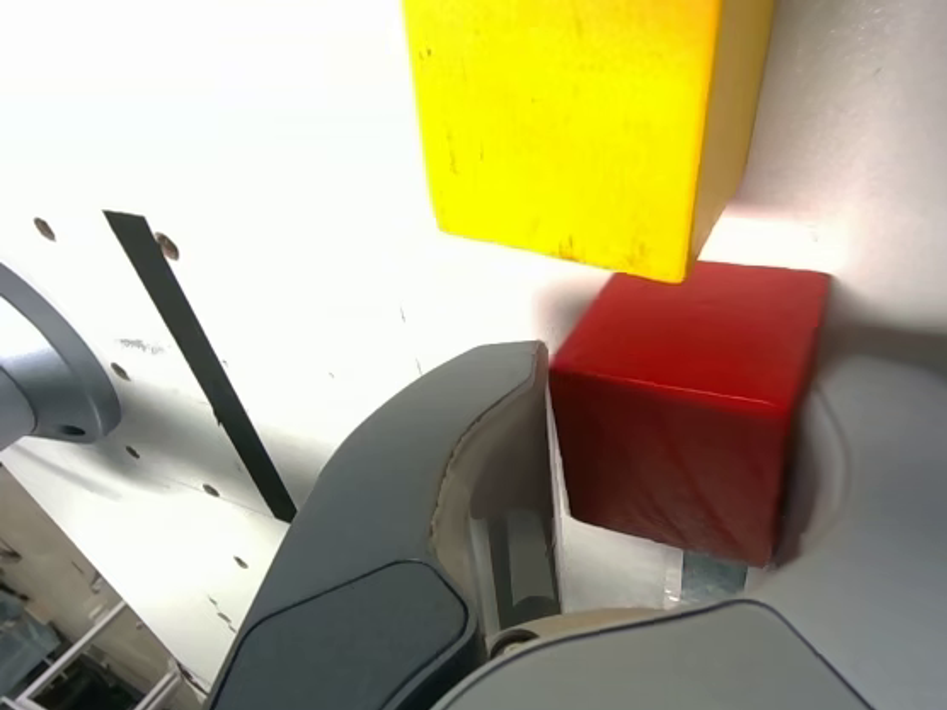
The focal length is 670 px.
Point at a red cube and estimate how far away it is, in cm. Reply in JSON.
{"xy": [695, 409], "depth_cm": 10.0}
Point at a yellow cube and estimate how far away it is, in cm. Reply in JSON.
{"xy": [579, 128], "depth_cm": 8.2}
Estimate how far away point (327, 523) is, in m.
0.083
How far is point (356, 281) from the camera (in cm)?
18.0
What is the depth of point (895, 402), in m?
0.087
